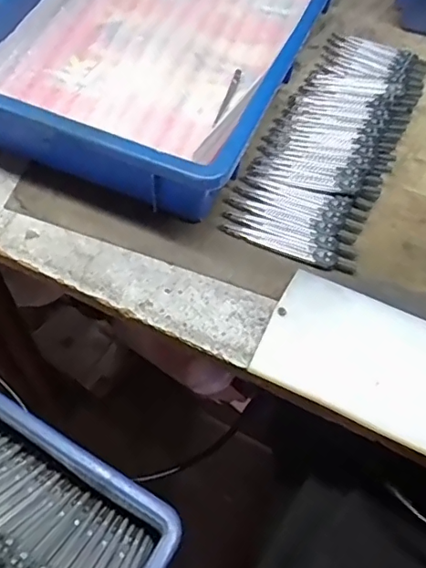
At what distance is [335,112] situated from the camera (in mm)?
517

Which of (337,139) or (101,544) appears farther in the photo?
(337,139)

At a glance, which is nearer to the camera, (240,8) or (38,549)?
(38,549)

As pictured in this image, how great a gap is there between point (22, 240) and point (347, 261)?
262 mm

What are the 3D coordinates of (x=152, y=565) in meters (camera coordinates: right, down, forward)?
(-0.044, 0.201, 0.406)

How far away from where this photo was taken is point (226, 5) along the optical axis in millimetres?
621

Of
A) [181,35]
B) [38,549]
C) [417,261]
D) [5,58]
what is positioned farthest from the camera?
[181,35]

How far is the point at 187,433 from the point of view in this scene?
94.1 centimetres

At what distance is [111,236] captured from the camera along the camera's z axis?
0.44 m

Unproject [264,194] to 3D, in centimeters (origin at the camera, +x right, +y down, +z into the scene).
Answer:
(4.5, -7.9, 46.7)

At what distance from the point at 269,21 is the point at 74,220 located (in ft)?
1.11

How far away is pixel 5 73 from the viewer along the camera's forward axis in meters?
0.49

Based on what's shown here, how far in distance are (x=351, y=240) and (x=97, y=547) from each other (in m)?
0.31

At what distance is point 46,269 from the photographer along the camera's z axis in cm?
41.6

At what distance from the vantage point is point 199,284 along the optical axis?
42.1 centimetres

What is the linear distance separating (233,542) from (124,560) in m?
0.48

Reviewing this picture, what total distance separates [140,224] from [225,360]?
137 mm

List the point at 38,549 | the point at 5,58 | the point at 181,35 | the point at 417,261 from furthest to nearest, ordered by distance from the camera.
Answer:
the point at 181,35
the point at 5,58
the point at 417,261
the point at 38,549

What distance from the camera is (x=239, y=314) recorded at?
0.41 m

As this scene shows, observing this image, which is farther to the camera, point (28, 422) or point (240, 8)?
point (240, 8)

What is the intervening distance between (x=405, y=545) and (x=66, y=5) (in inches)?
23.13

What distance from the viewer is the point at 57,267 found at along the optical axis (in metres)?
0.42

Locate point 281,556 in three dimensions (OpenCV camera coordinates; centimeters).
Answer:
(4.8, 19.4, 40.9)
